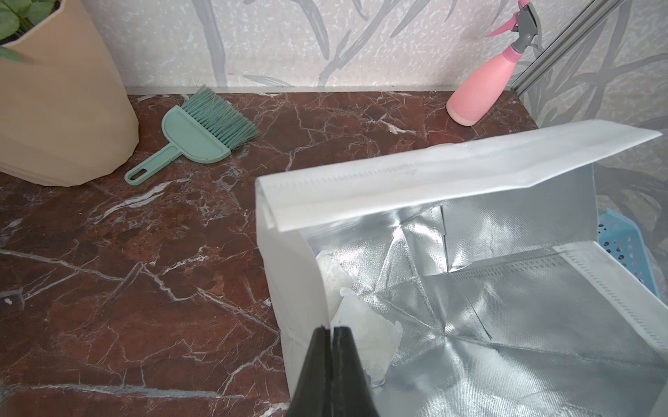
(1) So how far away from us is the green brush in this picture?
Solution: approximately 38.6 cm
(2) Should the hand be moved left or right to match up with the green brush?
Solution: left
(3) How far up or down in the gripper frame must the TCP shift to be aligned with the green brush?
Solution: up by 2.1 cm
